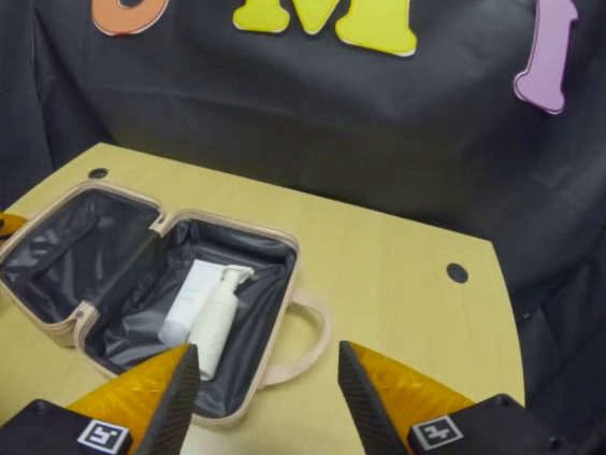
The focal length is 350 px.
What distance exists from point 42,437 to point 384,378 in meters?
0.116

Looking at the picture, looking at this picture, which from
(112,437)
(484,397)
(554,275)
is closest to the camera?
(112,437)

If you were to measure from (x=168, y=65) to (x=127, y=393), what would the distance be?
709 millimetres

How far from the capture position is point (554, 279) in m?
0.862

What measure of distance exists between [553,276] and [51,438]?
1.160 meters

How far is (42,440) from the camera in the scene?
0.053 metres

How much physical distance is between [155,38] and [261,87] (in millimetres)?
250

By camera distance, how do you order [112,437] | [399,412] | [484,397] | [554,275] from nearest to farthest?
1. [112,437]
2. [399,412]
3. [484,397]
4. [554,275]

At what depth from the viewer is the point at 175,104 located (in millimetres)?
675

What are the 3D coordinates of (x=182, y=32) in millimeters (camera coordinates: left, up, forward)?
(224, 436, 567)

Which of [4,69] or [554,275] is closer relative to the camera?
[4,69]

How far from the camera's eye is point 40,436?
0.055 m

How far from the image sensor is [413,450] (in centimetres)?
7.2

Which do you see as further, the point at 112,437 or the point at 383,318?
the point at 383,318

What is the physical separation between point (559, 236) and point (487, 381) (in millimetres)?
579

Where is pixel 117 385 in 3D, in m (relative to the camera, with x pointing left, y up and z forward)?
(0.064, -0.064, 0.101)

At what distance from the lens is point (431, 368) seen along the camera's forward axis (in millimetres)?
475

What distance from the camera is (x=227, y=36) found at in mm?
586

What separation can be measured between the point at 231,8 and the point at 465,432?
0.737 metres

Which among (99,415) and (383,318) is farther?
(383,318)

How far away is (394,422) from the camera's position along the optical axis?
91mm

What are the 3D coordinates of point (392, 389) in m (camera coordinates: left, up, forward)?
(-0.033, -0.064, 0.110)

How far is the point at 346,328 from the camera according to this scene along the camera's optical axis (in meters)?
0.517
